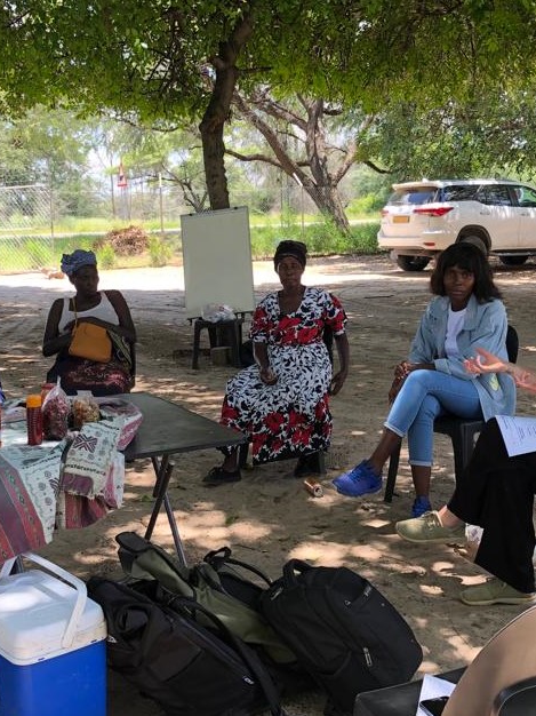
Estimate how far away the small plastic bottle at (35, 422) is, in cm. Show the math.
Opposite edges: (33, 393), (35, 445)
Physical span ≈ 18.9 cm
Span in pixels = √((35 - 33)² + (445 - 393)²) = 52 px
Focal length ≈ 910 px
Depth = focal length × physical span / span in pixels = 910 × 18.9 / 52 = 330.8 cm
